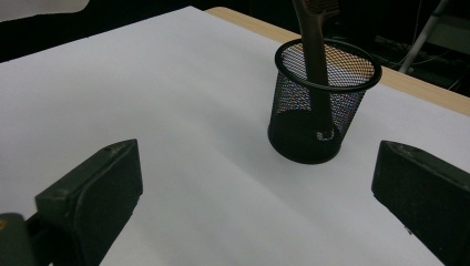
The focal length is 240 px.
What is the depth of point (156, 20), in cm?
50.1
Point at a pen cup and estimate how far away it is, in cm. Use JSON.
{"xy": [307, 145], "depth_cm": 23.8}
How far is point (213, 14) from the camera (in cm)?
56.5
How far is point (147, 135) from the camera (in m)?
0.278
